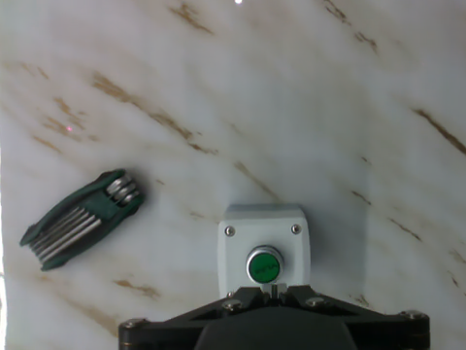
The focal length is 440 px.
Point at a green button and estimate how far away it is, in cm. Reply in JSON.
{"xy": [263, 266], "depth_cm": 32.7}
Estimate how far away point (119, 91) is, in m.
0.388
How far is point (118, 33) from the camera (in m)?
0.383
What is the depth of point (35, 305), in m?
0.402
